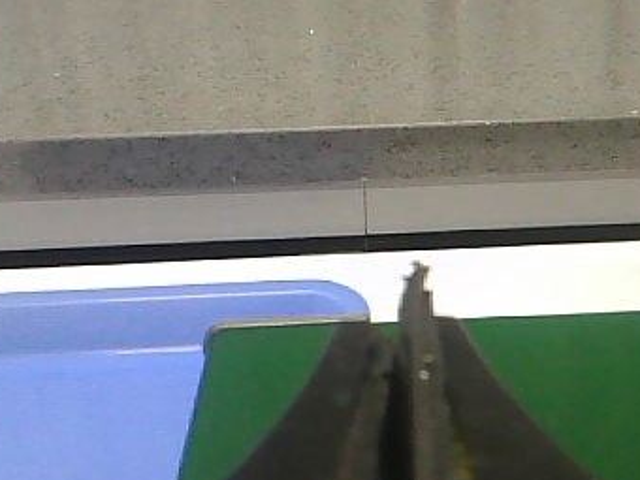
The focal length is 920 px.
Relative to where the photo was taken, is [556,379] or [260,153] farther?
[260,153]

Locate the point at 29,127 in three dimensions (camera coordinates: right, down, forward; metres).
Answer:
(-0.187, -0.074, 0.612)

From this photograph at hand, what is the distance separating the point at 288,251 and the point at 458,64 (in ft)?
0.603

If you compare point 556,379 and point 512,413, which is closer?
point 512,413

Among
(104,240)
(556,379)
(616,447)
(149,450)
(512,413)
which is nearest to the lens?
(512,413)

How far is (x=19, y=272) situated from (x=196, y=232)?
119 millimetres

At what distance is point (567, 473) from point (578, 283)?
20.42 inches

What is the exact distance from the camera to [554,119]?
0.571 meters

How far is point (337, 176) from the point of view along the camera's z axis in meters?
0.606

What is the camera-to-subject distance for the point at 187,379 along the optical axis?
52.8cm

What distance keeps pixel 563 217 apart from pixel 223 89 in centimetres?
25.3

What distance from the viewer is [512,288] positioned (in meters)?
0.580

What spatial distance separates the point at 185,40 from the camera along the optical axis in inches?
29.44

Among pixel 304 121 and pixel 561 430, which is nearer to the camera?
pixel 561 430

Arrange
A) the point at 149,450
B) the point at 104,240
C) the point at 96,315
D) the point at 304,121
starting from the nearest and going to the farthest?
the point at 149,450
the point at 96,315
the point at 304,121
the point at 104,240

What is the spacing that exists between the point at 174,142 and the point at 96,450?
0.658 ft

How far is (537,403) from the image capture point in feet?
1.307

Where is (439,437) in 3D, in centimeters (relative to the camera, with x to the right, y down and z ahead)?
(1.1, 1.9, 8.8)

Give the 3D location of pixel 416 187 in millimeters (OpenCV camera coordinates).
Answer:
(64, -35, 608)

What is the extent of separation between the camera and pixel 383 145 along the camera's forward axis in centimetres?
59.0

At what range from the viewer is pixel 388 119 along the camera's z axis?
0.591 meters

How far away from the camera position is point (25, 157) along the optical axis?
0.605 m

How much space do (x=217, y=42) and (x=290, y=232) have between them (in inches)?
7.69
